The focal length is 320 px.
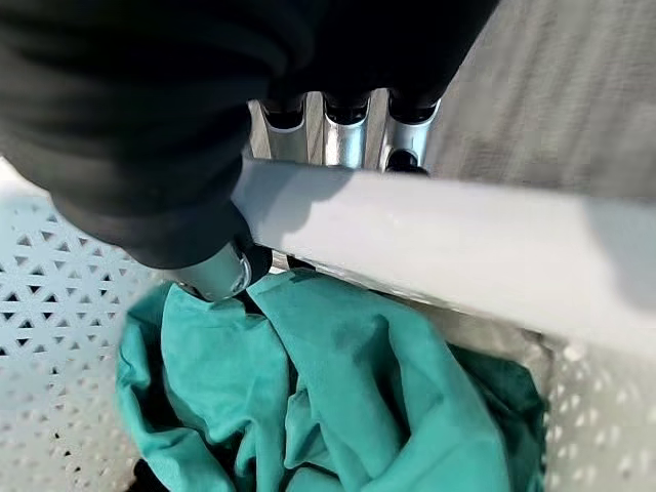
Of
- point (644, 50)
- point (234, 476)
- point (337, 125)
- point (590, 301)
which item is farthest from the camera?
point (644, 50)

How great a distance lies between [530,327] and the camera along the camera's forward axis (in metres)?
0.073

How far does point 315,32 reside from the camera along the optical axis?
0.184ft

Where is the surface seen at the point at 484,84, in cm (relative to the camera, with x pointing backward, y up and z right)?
(-61.5, 33.3, 32.6)

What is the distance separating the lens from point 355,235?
0.081 metres

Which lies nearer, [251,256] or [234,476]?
[251,256]

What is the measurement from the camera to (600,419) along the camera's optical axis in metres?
0.114

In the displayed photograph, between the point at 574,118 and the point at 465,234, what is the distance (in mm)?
673

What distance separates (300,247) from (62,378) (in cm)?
17.7

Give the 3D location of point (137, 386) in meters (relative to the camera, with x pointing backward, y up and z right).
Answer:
(-0.196, -0.077, -0.106)

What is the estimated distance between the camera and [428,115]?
0.121 metres

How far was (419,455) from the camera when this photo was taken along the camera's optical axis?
0.129m

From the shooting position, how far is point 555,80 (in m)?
0.558

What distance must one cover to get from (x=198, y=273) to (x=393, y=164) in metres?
0.085

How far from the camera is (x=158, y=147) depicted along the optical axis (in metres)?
0.051

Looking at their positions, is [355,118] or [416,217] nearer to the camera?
[416,217]

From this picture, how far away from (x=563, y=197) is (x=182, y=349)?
0.604 ft

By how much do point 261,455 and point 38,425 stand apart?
0.416 ft

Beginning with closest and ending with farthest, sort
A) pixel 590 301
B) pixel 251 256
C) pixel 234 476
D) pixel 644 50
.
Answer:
pixel 590 301
pixel 251 256
pixel 234 476
pixel 644 50

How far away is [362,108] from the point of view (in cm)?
12.3

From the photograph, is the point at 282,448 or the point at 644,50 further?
the point at 644,50

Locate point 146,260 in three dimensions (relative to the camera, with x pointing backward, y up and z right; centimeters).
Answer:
(-7.7, 0.0, -4.0)

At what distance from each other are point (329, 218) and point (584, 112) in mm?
684
